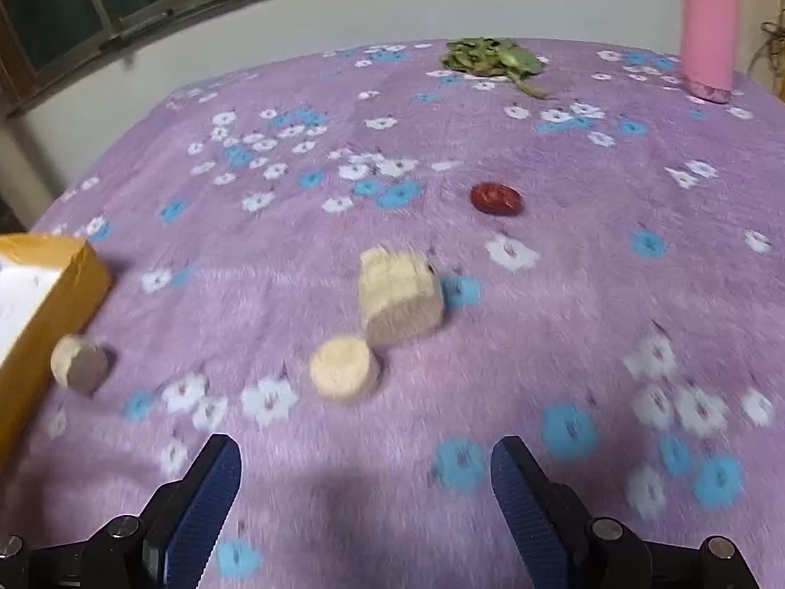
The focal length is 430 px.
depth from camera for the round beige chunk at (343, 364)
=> 17.0 cm
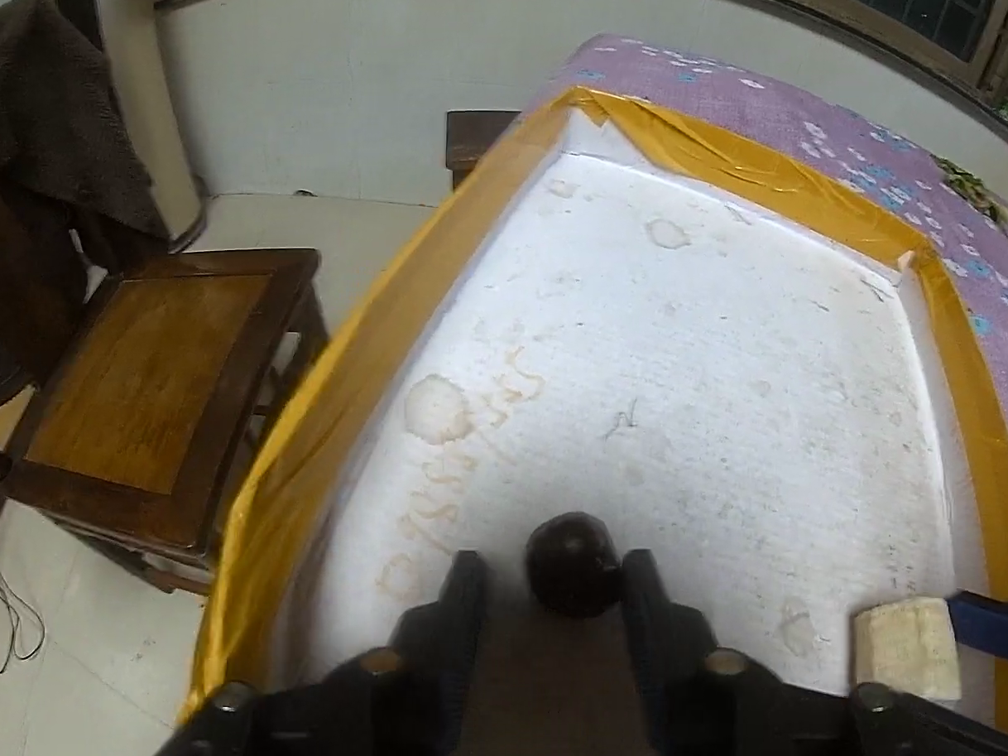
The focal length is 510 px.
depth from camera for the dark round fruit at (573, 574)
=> 11.8 cm
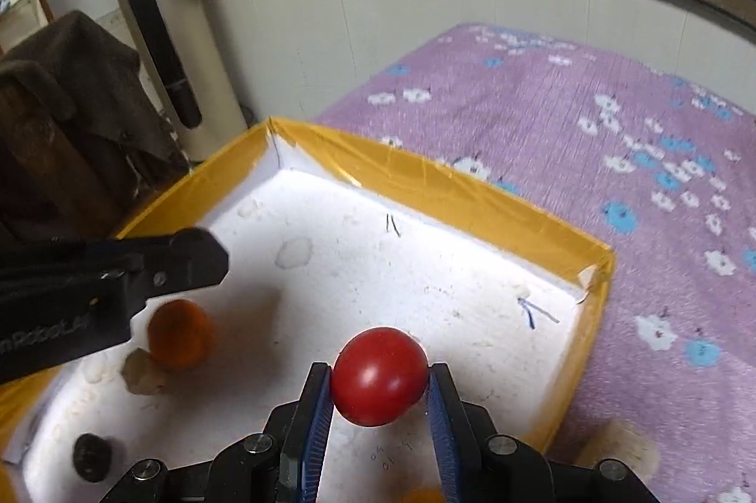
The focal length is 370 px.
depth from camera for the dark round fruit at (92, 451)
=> 13.1 cm
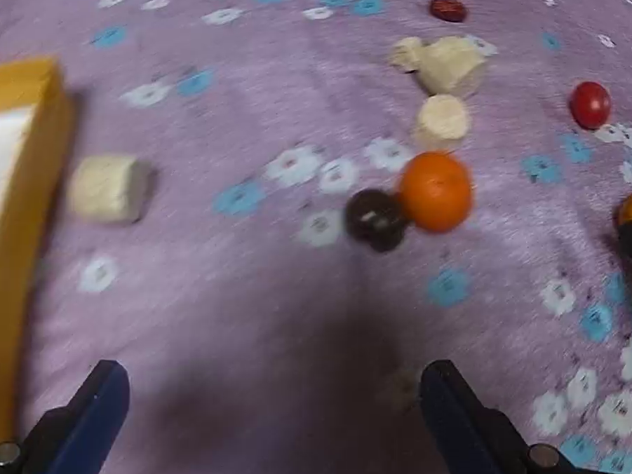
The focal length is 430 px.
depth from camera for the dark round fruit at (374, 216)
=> 16.9 cm
